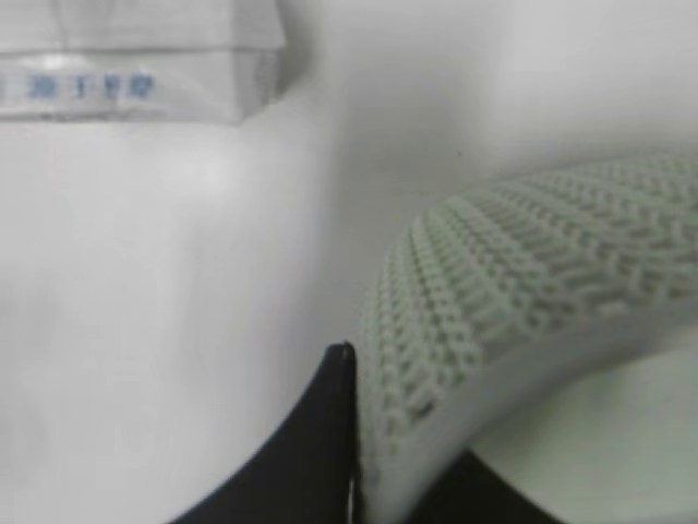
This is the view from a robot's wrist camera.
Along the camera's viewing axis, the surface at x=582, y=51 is 19.0 cm out.
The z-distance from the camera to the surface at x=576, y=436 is 16.5 cm.
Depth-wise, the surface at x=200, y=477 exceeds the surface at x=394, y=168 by 3.9 cm.
